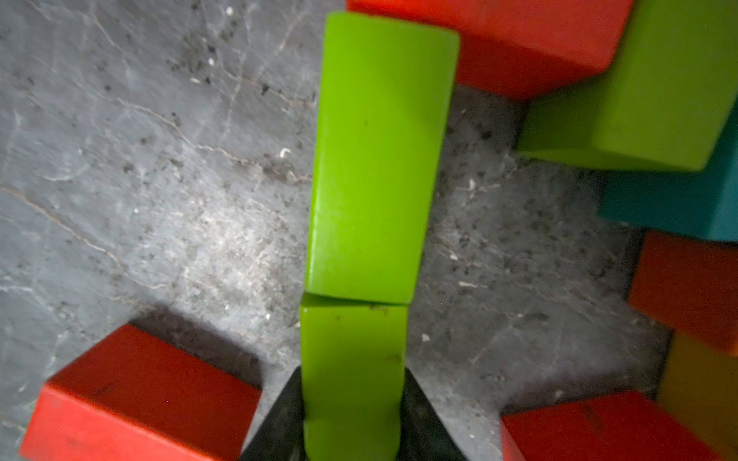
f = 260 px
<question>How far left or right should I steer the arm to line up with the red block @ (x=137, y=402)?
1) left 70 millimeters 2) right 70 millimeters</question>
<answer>1</answer>
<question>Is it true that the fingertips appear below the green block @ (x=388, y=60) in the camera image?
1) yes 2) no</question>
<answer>1</answer>
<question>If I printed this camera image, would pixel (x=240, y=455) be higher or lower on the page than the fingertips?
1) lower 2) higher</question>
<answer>1</answer>
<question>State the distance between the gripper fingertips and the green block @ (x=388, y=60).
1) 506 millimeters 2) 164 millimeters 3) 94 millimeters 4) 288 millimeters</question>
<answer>3</answer>
